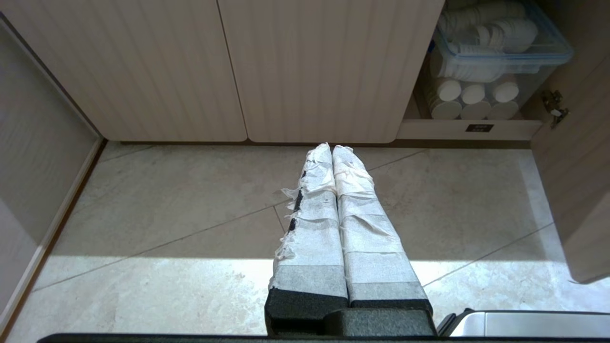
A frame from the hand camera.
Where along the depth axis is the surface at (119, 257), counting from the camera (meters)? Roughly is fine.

I'd estimate 0.77 m.

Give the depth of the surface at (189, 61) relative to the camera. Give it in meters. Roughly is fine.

I'd say 0.69 m.

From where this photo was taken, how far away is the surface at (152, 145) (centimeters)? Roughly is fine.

I'd say 99 cm.

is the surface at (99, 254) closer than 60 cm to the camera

no

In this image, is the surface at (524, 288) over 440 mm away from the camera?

yes

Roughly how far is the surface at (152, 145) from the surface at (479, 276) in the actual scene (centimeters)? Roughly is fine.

Straight line: 100 cm.

